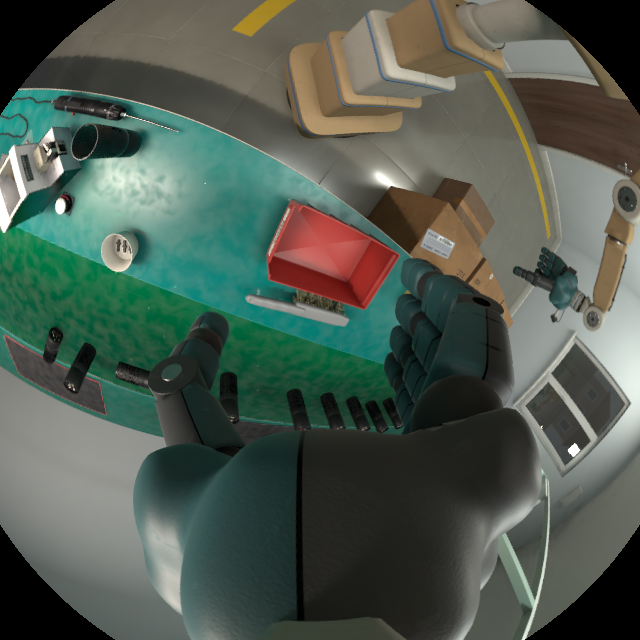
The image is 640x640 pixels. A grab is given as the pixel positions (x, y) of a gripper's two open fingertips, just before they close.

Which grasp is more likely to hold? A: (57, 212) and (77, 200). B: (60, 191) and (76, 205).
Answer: A

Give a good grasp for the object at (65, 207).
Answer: [[60, 216], [76, 198]]

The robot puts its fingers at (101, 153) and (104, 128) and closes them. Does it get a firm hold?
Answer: No

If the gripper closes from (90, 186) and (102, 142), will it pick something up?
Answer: No

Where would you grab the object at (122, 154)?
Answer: [[99, 167], [113, 117]]

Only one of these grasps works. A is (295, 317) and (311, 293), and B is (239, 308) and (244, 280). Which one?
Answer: A

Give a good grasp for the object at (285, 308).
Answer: [[297, 318], [308, 293]]

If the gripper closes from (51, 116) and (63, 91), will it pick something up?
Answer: No

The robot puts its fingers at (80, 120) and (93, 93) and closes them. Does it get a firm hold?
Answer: Yes

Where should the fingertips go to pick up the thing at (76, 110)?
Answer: [[84, 119], [95, 95]]

